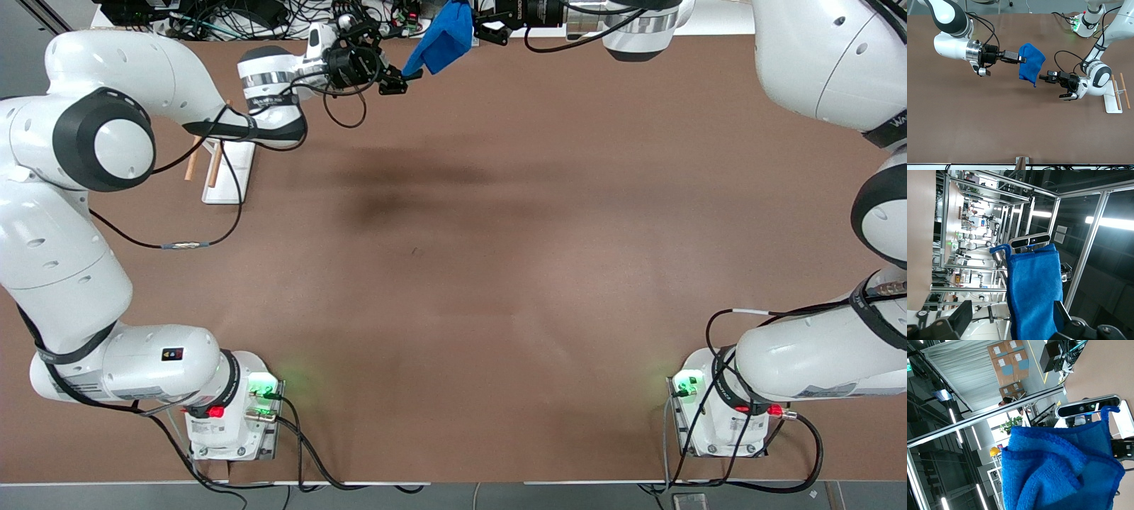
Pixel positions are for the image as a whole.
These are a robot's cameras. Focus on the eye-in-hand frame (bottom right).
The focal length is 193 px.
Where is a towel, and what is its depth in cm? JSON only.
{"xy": [1063, 480], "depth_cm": 12.1}
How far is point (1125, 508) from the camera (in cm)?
103.7
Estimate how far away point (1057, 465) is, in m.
0.121
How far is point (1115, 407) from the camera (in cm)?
33.6
